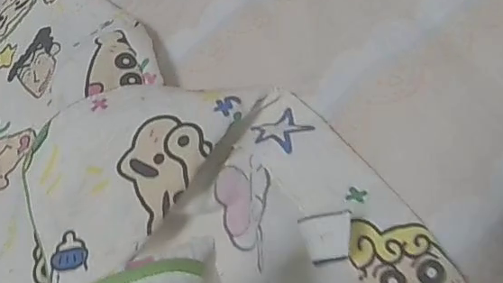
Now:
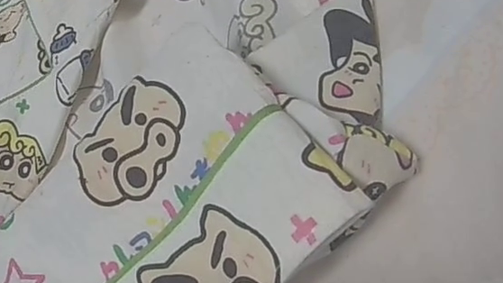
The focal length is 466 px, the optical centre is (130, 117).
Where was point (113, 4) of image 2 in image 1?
[145, 235]
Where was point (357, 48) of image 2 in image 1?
out of view
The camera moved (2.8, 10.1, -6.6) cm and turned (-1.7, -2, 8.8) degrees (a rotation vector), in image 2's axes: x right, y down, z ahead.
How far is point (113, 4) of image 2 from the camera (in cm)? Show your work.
In image 1: (145, 235)
Lens distortion: small
Corrected for the turn = (145, 235) rotated by (1.7, 2, -8.8) degrees = (178, 216)
Parallax in y = 216 - 4 = 212 px
Pixels from centre = 216 - 117 = 99 px
Depth = (focal length * move down - pixels from centre * move ahead) / parallax = (466 * 10.1 - 99 * (-6.6)) / 212 = (4706.6 - (-653.4)) / 212 = 5360 / 212 = 25.3 cm
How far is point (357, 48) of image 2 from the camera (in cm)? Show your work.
In image 1: out of view, so can't triangulate
Depth: about 15.8 cm
